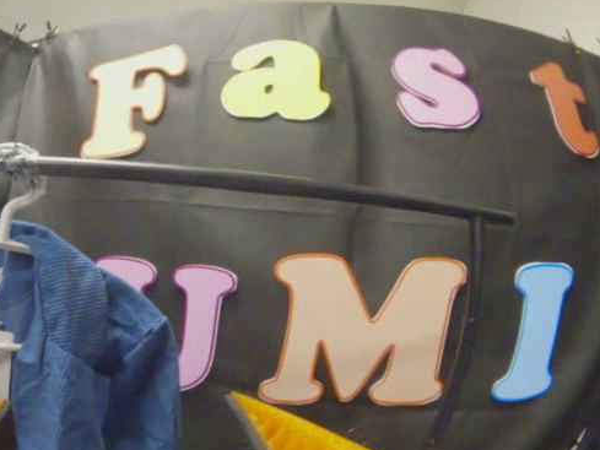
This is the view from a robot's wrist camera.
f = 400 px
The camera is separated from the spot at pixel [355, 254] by 719mm.
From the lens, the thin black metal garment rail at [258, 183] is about 328mm away.
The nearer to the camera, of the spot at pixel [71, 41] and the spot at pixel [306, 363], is the spot at pixel [306, 363].
